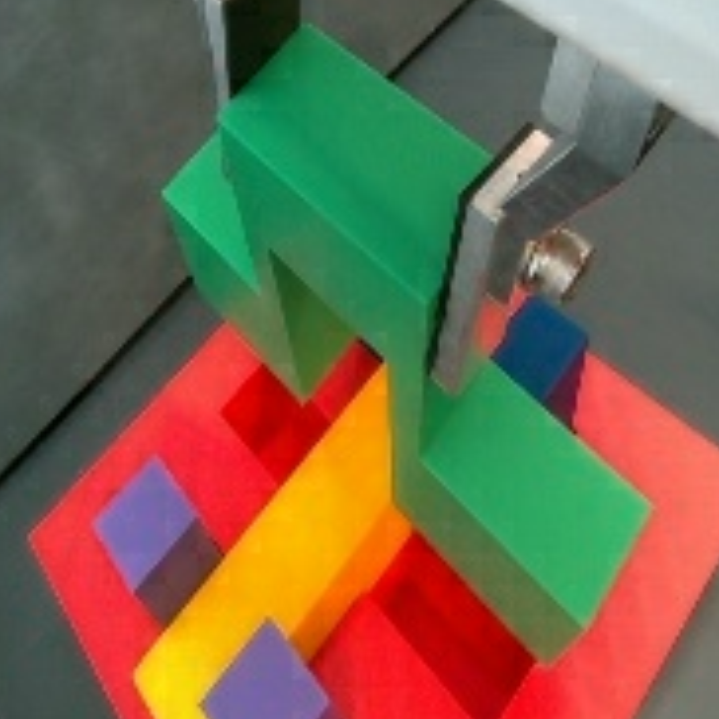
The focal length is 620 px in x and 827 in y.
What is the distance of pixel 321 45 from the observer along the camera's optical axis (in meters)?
0.157

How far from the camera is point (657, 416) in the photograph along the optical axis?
275mm

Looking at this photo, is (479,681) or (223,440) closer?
(479,681)

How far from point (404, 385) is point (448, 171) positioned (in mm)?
40

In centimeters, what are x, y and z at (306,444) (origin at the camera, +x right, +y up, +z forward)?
(-2.8, -3.3, 31.6)

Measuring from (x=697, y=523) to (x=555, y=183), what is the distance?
7.58 inches

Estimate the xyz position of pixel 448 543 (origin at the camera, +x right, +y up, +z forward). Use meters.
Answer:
(0.028, -0.044, 0.199)

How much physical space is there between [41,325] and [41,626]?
0.461 ft

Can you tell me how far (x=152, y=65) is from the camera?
410mm

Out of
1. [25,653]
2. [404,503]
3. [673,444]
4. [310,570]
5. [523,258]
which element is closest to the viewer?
[523,258]

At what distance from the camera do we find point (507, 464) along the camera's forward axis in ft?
0.580

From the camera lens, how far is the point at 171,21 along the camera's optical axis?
0.416 metres

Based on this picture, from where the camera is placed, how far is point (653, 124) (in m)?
0.091

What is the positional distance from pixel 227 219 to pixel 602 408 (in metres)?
0.175

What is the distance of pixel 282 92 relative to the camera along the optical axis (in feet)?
0.499

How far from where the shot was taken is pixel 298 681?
18.8 centimetres

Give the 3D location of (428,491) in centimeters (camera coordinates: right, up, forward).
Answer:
(2.0, -3.0, 18.7)

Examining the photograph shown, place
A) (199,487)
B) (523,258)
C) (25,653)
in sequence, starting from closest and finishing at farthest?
(523,258) < (199,487) < (25,653)

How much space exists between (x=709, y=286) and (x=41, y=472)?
1.339 feet

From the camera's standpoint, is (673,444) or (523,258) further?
(673,444)

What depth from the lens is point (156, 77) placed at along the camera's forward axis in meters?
0.411

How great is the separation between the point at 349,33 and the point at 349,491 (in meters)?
0.323

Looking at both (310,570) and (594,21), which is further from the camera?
(310,570)
